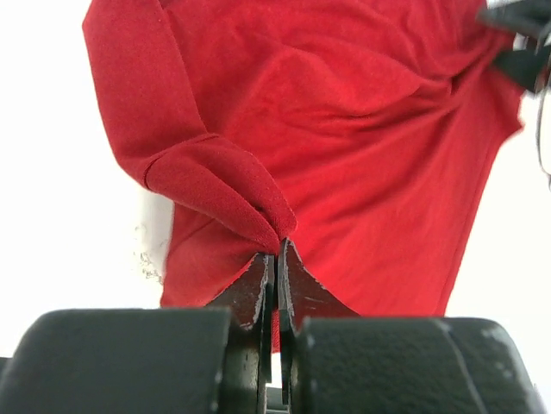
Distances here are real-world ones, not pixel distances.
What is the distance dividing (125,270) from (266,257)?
0.538ft

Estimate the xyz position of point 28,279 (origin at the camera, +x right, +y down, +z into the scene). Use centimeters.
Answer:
(-15.8, 4.7, 21.6)

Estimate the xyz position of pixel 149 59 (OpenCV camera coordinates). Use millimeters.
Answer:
(-78, -92, 210)

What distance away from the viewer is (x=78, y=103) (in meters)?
0.22

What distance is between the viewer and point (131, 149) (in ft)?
0.68

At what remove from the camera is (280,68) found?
26.6 cm

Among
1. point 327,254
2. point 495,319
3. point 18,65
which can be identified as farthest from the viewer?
point 495,319

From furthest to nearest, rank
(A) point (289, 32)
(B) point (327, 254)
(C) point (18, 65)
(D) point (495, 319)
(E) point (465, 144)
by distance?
(D) point (495, 319), (E) point (465, 144), (B) point (327, 254), (A) point (289, 32), (C) point (18, 65)

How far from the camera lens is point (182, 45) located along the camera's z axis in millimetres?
240

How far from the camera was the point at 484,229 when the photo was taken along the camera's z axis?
48.1 cm

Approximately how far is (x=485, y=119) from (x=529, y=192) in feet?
0.63

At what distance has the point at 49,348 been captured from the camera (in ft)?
0.10

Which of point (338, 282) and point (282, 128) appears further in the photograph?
point (338, 282)

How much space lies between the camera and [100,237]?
23.4 centimetres

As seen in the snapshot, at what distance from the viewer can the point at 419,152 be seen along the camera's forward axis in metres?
0.38

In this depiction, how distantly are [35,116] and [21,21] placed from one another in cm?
5.5

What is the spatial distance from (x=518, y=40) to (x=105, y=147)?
18.70 inches

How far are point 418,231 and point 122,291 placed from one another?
32.4cm

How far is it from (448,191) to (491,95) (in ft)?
0.48

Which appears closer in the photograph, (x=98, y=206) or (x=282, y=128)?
(x=98, y=206)

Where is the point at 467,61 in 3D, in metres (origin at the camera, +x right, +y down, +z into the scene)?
(0.230, -0.174, 0.397)

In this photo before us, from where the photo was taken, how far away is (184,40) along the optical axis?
24.1 cm

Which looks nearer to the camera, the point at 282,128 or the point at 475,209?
the point at 282,128
